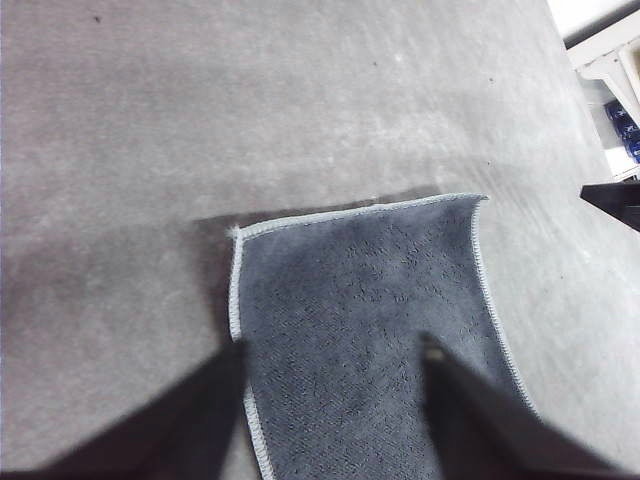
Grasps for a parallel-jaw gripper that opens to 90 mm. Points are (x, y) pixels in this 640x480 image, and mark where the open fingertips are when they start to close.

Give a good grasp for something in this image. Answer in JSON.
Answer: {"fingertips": [[421, 186], [425, 229]]}

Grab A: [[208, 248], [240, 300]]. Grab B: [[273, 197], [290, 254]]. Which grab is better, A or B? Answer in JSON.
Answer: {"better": "B", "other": "slips"}

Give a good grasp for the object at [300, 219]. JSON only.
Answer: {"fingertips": [[291, 200], [316, 244]]}

